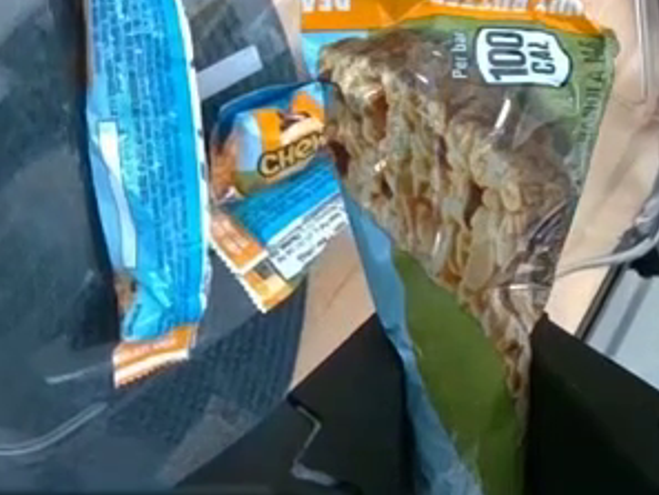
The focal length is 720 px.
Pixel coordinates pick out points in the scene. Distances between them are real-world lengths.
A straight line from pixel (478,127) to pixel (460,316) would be two centimetres long.
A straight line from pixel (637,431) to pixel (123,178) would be eighteen centimetres long.
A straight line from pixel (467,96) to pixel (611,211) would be forty-one centimetres long.
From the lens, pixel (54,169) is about twenty-two centimetres away.
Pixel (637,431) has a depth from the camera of seven centimetres.
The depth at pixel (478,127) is eight centimetres.
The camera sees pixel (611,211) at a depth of forty-five centimetres.
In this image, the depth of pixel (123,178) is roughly twenty-two centimetres.
